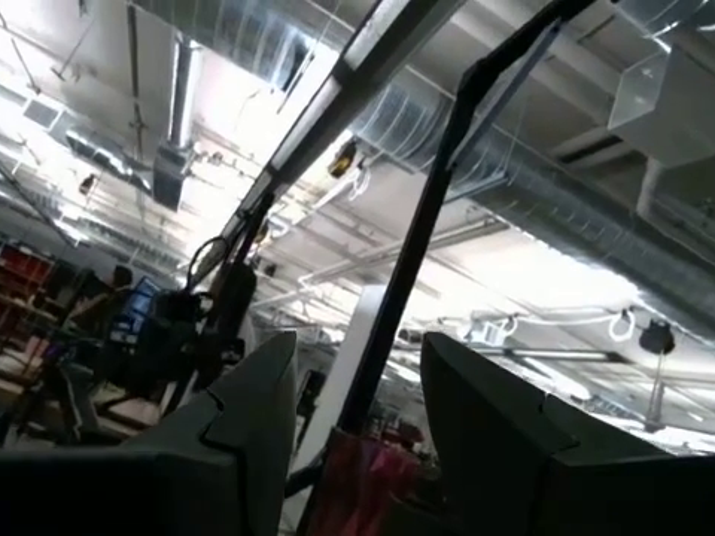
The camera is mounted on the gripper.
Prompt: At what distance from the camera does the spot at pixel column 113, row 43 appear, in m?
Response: 3.66 m

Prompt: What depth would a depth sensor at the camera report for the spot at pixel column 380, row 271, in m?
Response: 5.34 m

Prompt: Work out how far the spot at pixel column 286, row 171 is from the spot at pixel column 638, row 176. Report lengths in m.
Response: 2.17 m

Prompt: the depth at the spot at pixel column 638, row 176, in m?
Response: 3.10 m

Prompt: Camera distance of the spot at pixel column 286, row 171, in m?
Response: 2.92 m

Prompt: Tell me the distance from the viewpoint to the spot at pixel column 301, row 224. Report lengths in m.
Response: 5.09 m

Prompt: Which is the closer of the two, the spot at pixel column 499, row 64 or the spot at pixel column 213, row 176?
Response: the spot at pixel column 499, row 64

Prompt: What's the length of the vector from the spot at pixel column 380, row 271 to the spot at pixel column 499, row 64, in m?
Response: 4.45 m

